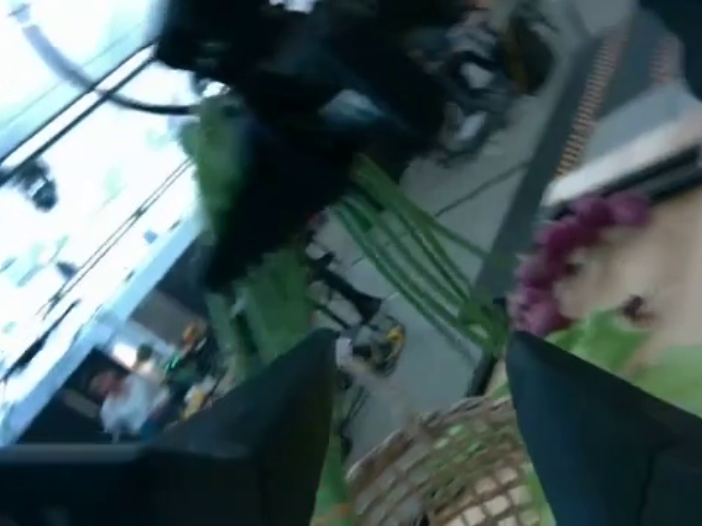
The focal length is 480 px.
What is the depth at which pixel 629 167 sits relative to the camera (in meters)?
0.700

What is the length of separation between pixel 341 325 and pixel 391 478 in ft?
12.086

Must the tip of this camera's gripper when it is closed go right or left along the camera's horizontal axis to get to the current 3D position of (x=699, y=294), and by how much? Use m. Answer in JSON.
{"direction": "right", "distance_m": 0.347}

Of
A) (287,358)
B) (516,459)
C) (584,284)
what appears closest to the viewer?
(287,358)

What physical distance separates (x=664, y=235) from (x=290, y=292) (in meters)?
0.545

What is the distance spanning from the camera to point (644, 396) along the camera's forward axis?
0.069 metres

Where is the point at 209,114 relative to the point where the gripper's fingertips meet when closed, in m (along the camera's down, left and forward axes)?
(-0.082, 0.075, 0.093)

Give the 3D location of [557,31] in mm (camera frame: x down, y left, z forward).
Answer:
(-2219, -1984, 4406)

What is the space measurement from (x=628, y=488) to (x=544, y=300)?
0.583 m

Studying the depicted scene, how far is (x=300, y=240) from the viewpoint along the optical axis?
21.9 cm

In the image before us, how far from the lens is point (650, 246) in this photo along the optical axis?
574 mm

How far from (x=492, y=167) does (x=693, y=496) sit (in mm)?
4143

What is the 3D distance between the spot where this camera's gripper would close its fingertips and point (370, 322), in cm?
388.2

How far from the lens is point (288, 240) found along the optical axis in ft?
0.709

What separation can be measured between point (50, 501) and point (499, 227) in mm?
3220

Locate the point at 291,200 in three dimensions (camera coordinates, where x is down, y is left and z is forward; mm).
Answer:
(-28, 26, 214)

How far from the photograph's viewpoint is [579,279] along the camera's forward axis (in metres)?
0.650

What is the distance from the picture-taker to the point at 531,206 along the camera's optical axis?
2876 mm

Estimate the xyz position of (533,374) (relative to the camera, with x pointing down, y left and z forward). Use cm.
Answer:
(2.1, -3.5, 8.8)

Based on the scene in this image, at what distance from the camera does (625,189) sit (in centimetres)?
67.3

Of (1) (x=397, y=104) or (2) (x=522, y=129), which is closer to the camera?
(1) (x=397, y=104)

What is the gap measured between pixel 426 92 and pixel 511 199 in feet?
10.697

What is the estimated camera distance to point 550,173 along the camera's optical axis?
294.8 cm

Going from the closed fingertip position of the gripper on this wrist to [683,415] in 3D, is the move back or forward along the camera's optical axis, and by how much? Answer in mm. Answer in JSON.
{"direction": "back", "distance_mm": 45}

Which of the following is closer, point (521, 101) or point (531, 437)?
point (531, 437)

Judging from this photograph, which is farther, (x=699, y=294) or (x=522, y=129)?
(x=522, y=129)

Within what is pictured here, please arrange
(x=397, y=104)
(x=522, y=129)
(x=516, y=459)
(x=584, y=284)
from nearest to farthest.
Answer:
(x=397, y=104) < (x=516, y=459) < (x=584, y=284) < (x=522, y=129)
